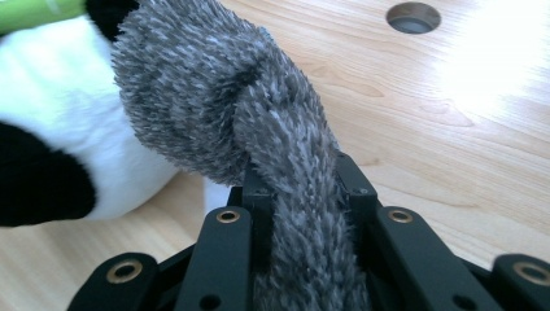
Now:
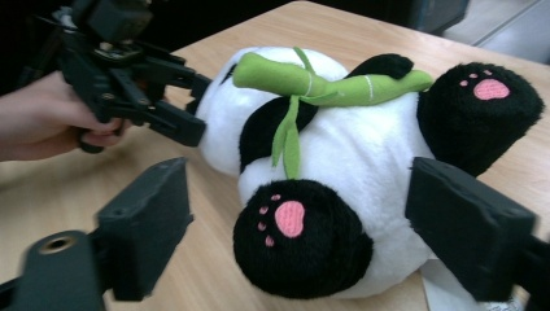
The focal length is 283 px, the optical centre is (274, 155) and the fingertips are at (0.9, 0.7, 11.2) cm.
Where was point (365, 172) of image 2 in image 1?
[38, 90]
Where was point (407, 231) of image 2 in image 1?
[118, 137]
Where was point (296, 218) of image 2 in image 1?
out of view
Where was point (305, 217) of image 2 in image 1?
out of view
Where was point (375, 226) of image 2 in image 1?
[69, 141]
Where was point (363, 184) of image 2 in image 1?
[40, 104]
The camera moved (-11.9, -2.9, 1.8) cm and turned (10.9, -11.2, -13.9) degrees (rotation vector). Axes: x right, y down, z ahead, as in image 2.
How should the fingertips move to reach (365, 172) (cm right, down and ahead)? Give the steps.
In image 1: (38, 90)
Lens distortion: small
Without the rotation = (38, 90) rotated by (-10.9, 11.2, 13.9) degrees = (138, 109)
Shift in x = 138 - 365 = -227 px
Pixels from centre = 138 - 274 = -136 px
Depth = (focal length * move right - pixels from centre * move ahead) / shift = (283 * (-11.9) - (-136) * 1.8) / (-227) = (-3367.7 - (-244.8)) / (-227) = -3122.9 / (-227) = 13.8 cm
Right of the camera = (x - centre x) * depth / focal length = (365 - 274) * 13.8 / 283 = 4.4 cm
Down from the camera = (y - centre y) * depth / focal length = (172 - 155) * 13.8 / 283 = 0.8 cm
Offset = (right, down, depth) - fingertips = (4.4, 0.8, 13.8) - (0.9, 0.7, 11.2) = (3.5, 0.1, 2.6) cm
Would closing now pinch that exact spot? no
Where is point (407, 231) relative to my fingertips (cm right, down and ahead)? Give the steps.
In image 1: (118, 137)
Lens distortion: small
Without the rotation = (118, 137) rotated by (-10.9, 11.2, 13.9) degrees = (186, 162)
Shift in x = 186 - 407 = -221 px
Pixels from centre = 186 - 274 = -88 px
Depth = (focal length * move right - pixels from centre * move ahead) / shift = (283 * (-11.9) - (-88) * 1.8) / (-221) = (-3367.7 - (-158.4)) / (-221) = -3209.3 / (-221) = 14.5 cm
Right of the camera = (x - centre x) * depth / focal length = (407 - 274) * 14.5 / 283 = 6.8 cm
Down from the camera = (y - centre y) * depth / focal length = (231 - 155) * 14.5 / 283 = 3.9 cm
Offset = (right, down, depth) - fingertips = (6.8, 3.9, 14.5) - (0.9, 0.7, 11.2) = (5.9, 3.2, 3.3) cm
Would closing now pinch that exact spot? no
